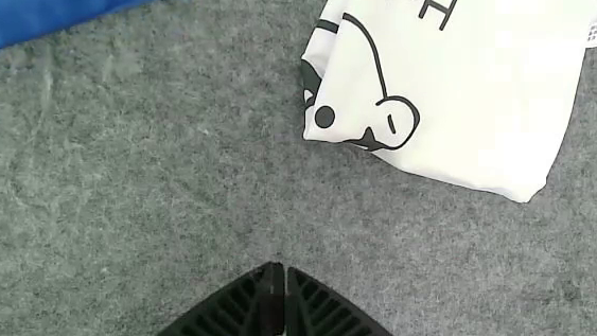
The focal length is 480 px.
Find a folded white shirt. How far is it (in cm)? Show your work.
Position in the image: (468, 64)
Edge pixels: (323, 8), (579, 78)
Span in the image = √((579 - 323)² + (78 - 8)²) = 265 px
Physical span ≈ 14.1 cm
Depth = focal length · physical span / span in the image = 480 · 14.1 / 265 = 25.5 cm
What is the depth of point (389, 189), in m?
0.274
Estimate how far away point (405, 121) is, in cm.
24.0
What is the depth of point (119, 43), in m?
0.232
